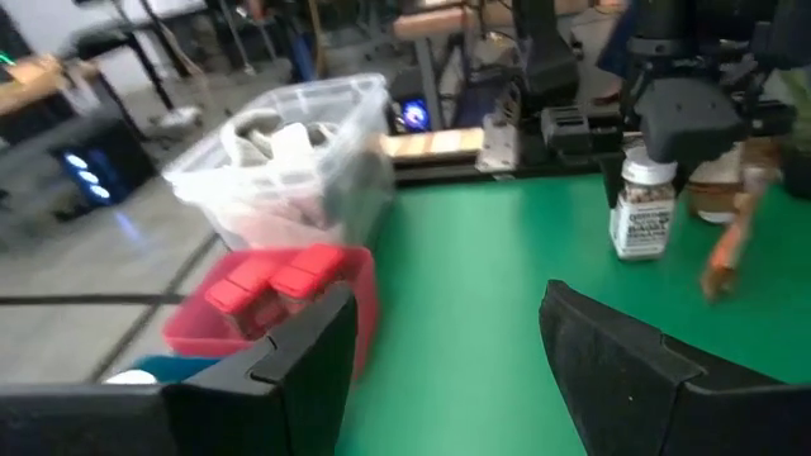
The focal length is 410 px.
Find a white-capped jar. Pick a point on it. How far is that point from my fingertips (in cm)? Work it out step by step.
Where the fingertips would meet: at (447, 303), depth ≈ 11.0 cm
White-capped jar: at (643, 210), depth ≈ 36.3 cm
Forward = object depth − fingertip depth = 36.3 − 11.0 = 25.3 cm
Right of the fingertips ≈ 19.7 cm
Down from the fingertips ≈ -3.8 cm
Straight-line distance = √(forward² + right² + down²) = √(25.3² + 19.7² + (-3.8)²) = 32.3 cm
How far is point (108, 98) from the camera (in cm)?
336.8
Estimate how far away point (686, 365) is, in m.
0.06
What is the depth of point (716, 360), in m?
0.06
